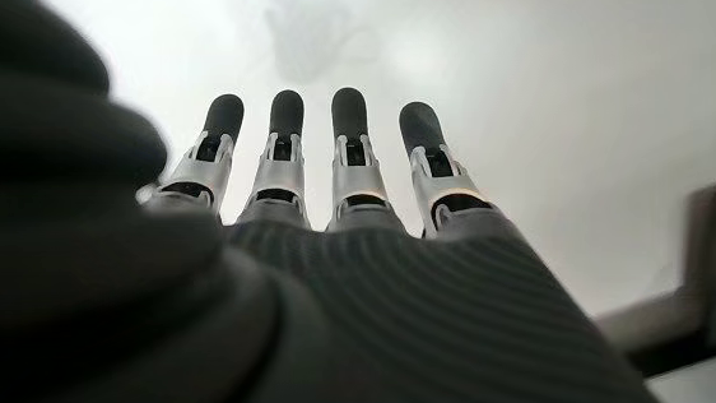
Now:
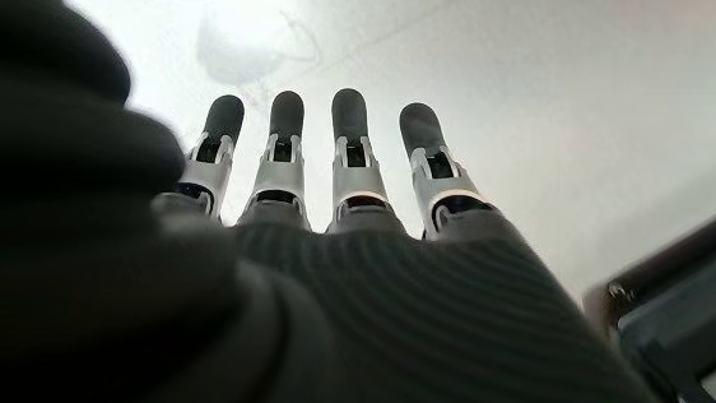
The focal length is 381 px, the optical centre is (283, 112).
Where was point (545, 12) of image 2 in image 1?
out of view
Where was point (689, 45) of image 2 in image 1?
out of view
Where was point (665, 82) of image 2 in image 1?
out of view
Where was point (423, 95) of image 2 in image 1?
out of view
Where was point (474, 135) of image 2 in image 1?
out of view
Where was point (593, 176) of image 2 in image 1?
out of view
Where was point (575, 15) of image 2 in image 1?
out of view
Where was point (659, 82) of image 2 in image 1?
out of view
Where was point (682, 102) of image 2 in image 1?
out of view
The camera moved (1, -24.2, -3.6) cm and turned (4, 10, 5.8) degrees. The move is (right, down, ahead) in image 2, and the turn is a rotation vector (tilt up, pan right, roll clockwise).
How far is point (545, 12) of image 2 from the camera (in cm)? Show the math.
Same point in image 1: out of view, so can't triangulate
Depth ≈ 60.7 cm
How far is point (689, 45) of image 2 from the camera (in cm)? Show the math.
Same point in image 1: out of view, so can't triangulate
Depth ≈ 64.2 cm
